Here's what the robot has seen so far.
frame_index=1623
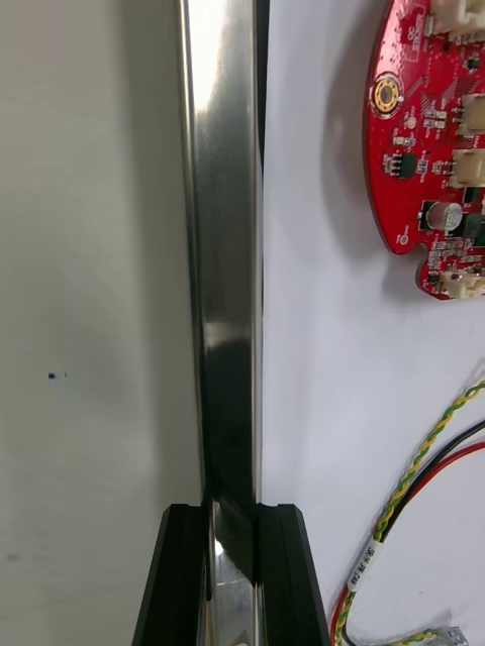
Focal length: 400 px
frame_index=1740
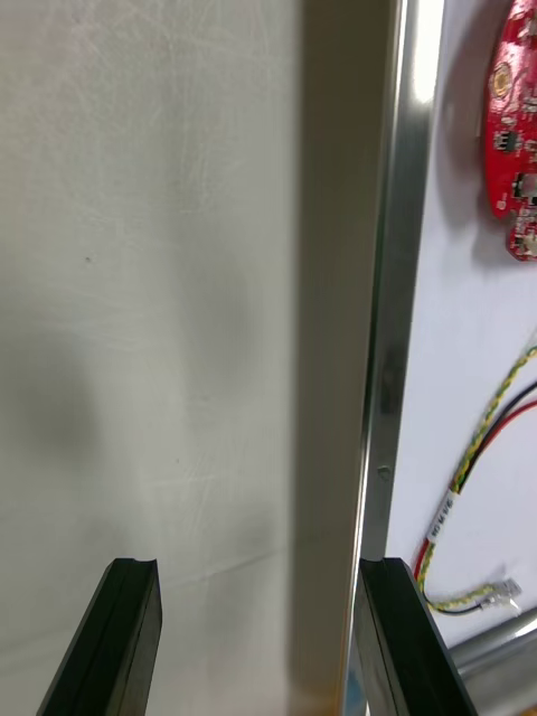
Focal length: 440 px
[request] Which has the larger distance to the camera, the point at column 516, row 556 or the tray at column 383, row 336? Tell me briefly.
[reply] The point at column 516, row 556, it's more distant.
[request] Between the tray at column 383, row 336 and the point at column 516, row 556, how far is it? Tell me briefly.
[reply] Roughly 0.195 meters in a straight line.
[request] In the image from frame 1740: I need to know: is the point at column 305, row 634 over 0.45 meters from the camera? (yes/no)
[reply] No.
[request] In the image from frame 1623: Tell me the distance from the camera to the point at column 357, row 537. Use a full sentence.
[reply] The camera is 0.153 meters from the point at column 357, row 537.
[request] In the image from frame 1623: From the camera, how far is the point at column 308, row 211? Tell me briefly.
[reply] Around 0.106 meters.
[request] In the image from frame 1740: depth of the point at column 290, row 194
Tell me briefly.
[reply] Maybe 0.121 meters.
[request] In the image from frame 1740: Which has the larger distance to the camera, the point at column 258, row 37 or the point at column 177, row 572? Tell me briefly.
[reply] The point at column 177, row 572 is the farther one.
